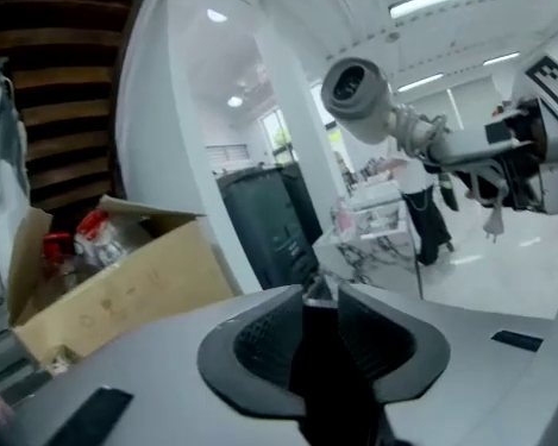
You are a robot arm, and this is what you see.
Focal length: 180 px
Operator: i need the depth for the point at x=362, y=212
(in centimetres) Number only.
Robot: 109
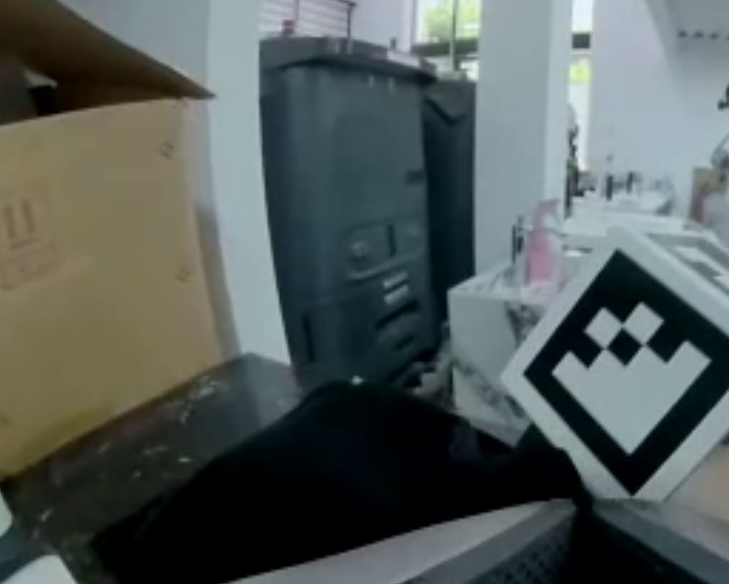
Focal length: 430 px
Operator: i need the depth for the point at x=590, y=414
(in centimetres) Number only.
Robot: 11
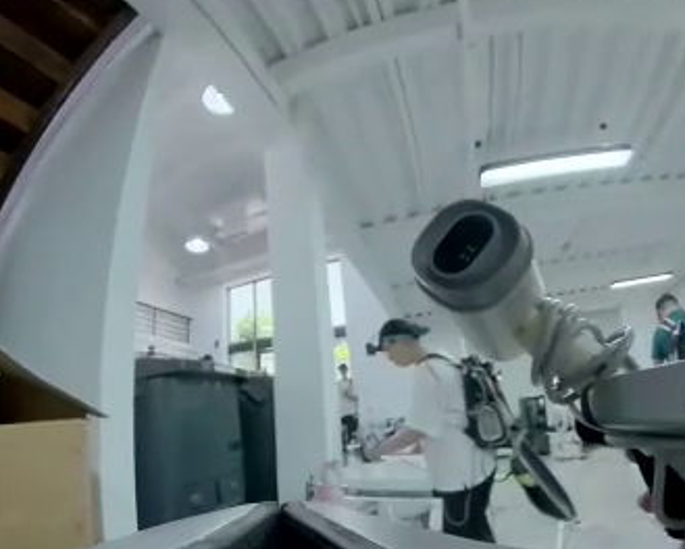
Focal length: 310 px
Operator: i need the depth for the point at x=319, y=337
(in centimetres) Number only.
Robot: 135
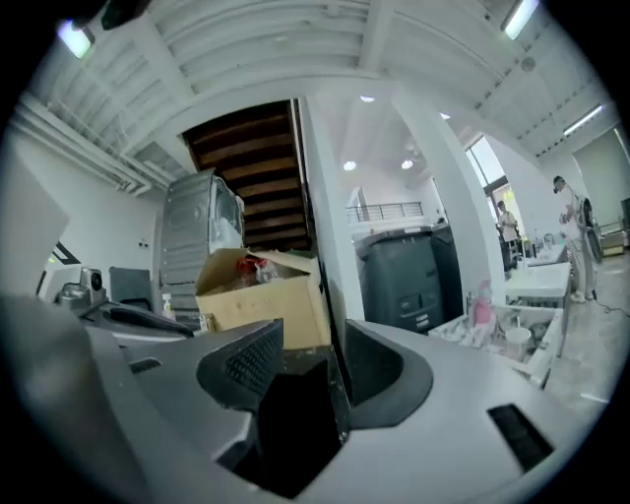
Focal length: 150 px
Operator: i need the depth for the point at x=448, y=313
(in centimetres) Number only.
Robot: 84
